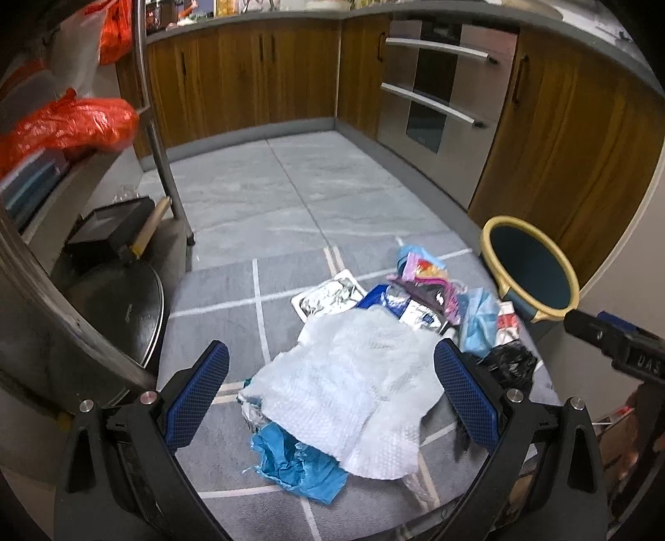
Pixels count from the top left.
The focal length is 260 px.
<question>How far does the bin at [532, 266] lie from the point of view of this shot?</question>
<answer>Close to 0.473 metres.</answer>
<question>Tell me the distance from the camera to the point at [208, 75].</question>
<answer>The point at [208, 75] sits about 0.908 metres away.</answer>
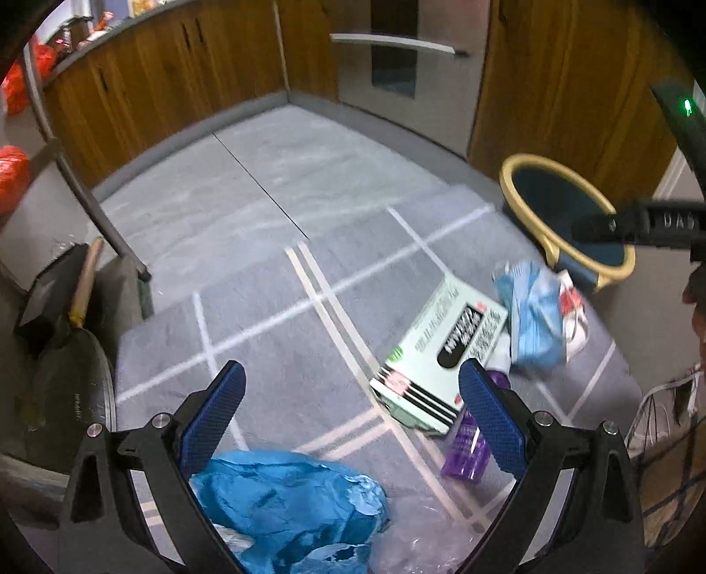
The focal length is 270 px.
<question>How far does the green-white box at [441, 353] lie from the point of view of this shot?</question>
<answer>Close to 0.204 metres.</answer>
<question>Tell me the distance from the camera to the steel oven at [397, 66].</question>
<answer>The steel oven at [397, 66] sits about 0.573 metres away.</answer>
